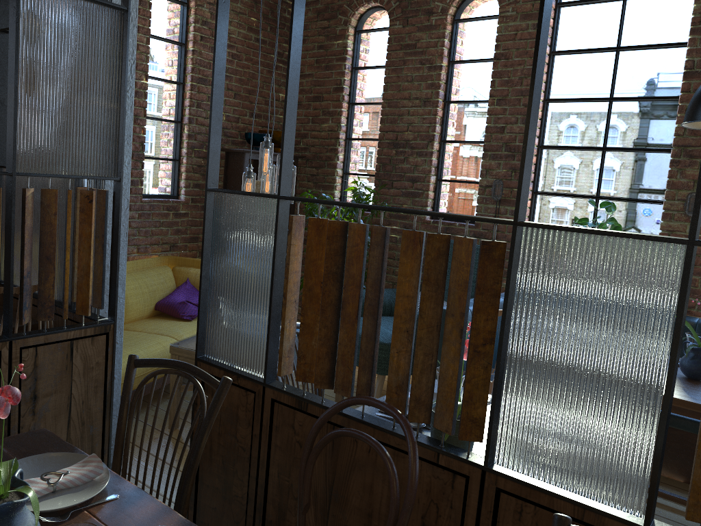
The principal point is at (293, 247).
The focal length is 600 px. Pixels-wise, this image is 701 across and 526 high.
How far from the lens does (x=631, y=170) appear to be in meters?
4.15

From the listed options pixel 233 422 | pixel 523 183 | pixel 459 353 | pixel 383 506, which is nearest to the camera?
pixel 523 183

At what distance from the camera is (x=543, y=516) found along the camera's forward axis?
1.38 metres

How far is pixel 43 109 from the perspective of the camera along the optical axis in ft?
7.13

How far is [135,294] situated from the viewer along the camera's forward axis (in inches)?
168

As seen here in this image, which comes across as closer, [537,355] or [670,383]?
[670,383]

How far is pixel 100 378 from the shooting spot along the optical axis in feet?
8.22

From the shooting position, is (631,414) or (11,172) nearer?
(631,414)

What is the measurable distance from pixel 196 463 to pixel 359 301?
64 cm

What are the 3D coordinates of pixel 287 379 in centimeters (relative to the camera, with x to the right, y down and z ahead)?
(-2, 50, 228)

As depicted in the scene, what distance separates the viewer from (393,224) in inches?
198

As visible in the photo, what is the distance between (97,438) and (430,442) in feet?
5.08

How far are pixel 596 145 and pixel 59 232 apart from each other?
3.63 m

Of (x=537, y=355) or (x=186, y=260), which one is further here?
(x=186, y=260)

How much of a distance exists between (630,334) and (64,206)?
2.28 m

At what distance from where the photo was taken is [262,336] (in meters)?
1.96

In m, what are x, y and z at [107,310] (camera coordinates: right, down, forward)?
(-0.85, 0.29, 2.78)

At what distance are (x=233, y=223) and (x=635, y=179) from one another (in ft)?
10.9

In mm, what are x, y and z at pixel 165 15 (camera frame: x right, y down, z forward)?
(-1011, -1824, 4746)

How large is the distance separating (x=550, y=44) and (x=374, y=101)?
1461mm

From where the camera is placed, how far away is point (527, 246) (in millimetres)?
1400

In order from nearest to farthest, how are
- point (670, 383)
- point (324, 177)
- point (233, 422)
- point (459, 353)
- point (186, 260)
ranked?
point (670, 383) → point (459, 353) → point (233, 422) → point (186, 260) → point (324, 177)

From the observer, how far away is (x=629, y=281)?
4.16 ft
